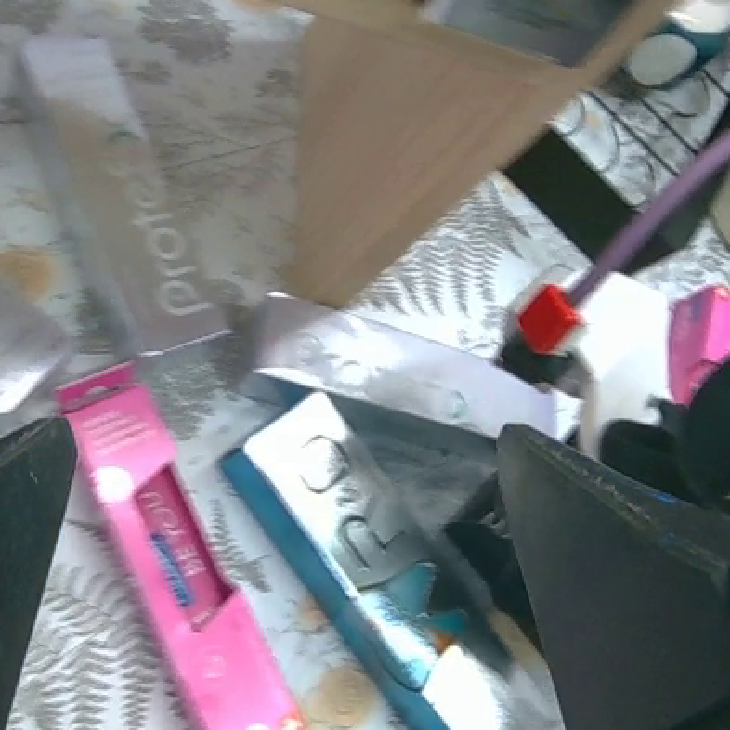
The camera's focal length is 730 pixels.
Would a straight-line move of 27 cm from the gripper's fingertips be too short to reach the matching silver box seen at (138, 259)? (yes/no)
no

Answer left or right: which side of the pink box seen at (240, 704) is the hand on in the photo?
right

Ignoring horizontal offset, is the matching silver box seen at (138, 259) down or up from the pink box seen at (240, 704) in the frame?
up

